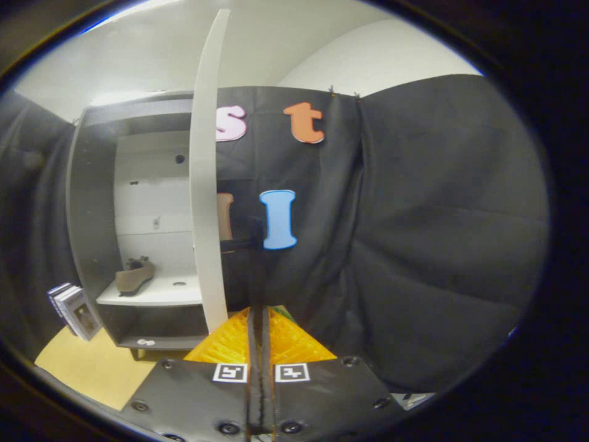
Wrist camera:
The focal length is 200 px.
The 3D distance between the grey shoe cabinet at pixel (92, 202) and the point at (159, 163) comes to 30.7 centimeters.
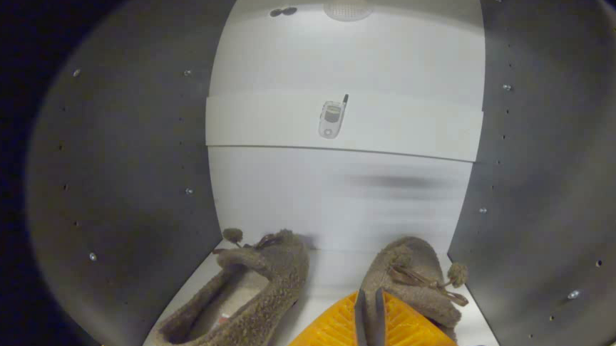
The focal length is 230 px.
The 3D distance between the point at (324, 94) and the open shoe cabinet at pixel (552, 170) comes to 23.2 centimeters.
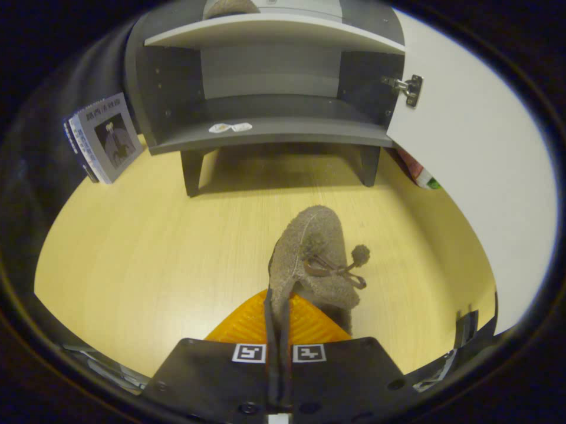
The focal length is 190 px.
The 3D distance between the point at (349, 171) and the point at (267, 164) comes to 16.2 centimeters.
